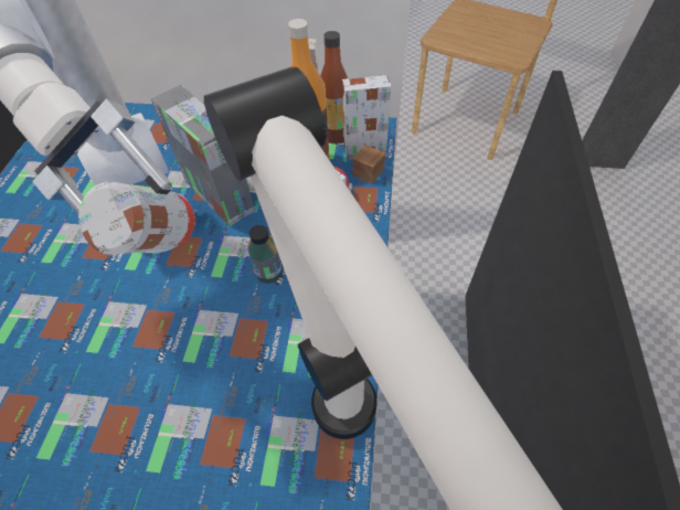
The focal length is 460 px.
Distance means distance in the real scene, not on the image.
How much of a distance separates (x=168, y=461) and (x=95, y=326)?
27.0cm

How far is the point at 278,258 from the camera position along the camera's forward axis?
0.774 meters

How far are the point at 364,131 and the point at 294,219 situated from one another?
2.110ft

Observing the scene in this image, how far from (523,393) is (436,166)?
1.318 meters

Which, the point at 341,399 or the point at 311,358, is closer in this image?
the point at 311,358

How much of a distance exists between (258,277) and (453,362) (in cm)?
56.3

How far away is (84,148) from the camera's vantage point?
0.678 meters

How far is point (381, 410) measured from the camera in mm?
1433

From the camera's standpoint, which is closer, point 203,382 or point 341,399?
point 341,399

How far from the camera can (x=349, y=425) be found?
62.2 centimetres

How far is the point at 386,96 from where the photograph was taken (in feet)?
2.827

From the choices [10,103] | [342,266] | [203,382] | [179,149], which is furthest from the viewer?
[179,149]

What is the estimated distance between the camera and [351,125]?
2.971ft

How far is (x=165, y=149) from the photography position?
1013 millimetres

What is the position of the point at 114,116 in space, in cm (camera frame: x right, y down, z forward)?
(-22.2, -13.6, 45.2)

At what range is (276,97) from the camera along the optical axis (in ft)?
1.158

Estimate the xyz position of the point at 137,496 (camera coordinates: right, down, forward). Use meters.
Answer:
(-0.271, 0.322, 0.610)
